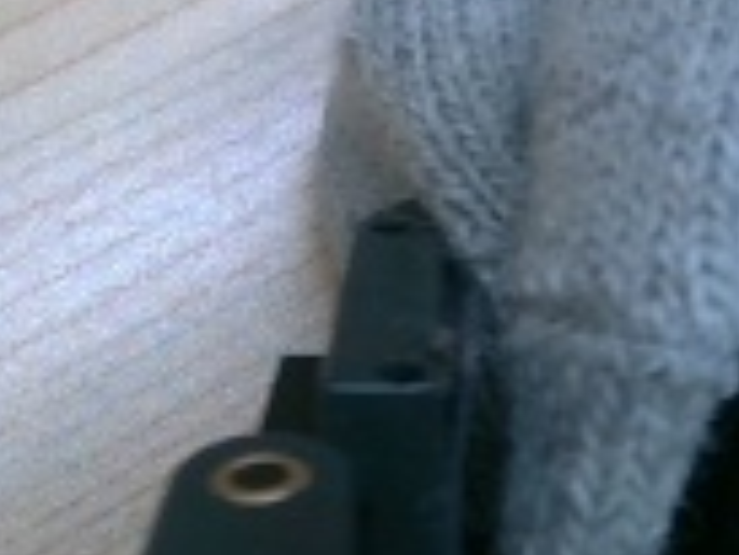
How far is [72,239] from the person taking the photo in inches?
5.72

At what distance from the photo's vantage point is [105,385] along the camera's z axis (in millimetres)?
138

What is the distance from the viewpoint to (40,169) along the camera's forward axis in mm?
148

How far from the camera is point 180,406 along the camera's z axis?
5.57 inches

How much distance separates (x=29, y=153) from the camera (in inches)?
5.83

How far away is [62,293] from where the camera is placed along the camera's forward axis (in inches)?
5.54

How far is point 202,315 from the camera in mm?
149

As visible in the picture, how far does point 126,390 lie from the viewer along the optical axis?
0.457ft

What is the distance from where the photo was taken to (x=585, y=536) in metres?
0.081
